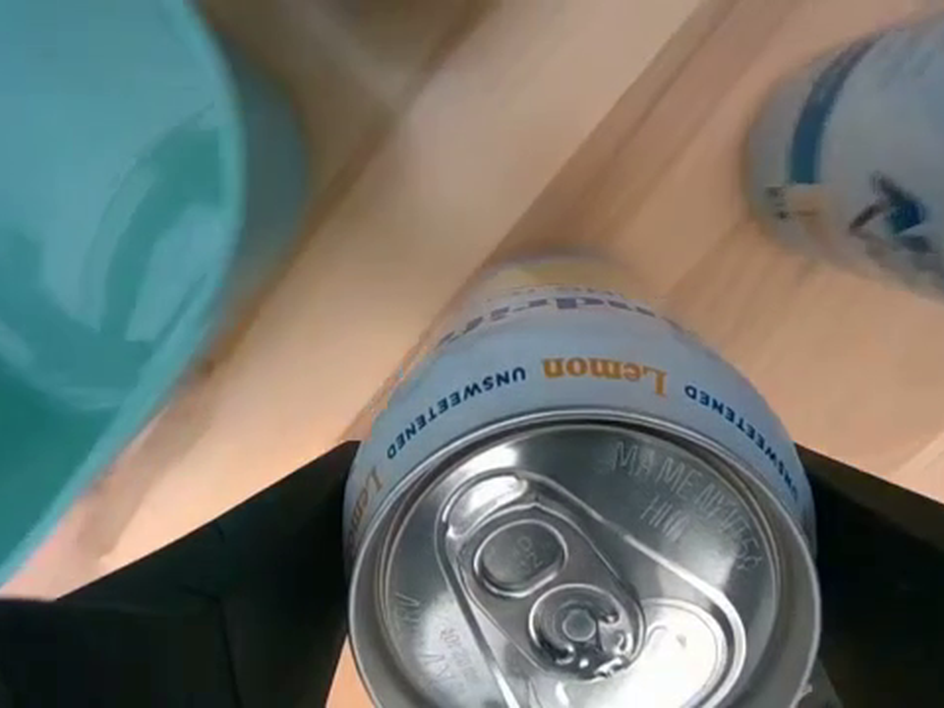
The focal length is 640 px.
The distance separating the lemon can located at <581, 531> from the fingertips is four centimetres.
